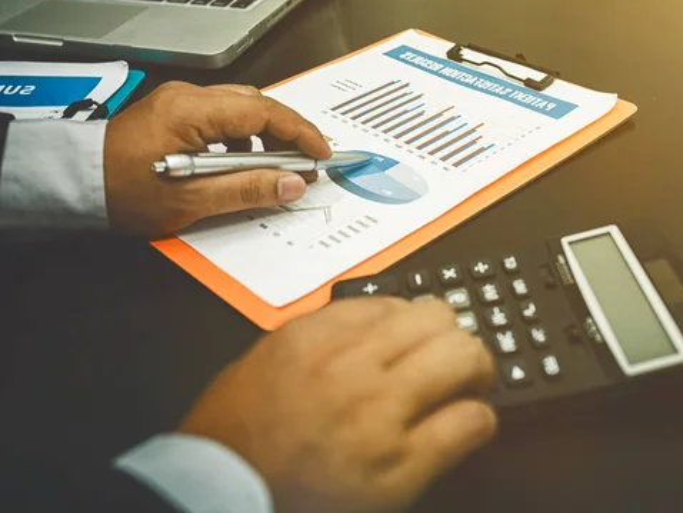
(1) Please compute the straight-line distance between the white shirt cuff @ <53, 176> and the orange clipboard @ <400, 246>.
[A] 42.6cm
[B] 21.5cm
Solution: B
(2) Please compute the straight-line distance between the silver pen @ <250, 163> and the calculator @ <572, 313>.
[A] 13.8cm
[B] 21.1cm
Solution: B
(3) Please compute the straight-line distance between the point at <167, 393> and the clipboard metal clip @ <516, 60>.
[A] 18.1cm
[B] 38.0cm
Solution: B
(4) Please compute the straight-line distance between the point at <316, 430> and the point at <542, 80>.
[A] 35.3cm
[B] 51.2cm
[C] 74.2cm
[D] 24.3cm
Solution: A
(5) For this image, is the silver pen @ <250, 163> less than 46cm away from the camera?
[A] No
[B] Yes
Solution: A
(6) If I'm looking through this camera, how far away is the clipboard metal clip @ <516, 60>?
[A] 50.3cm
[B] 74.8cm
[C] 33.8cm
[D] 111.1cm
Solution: B
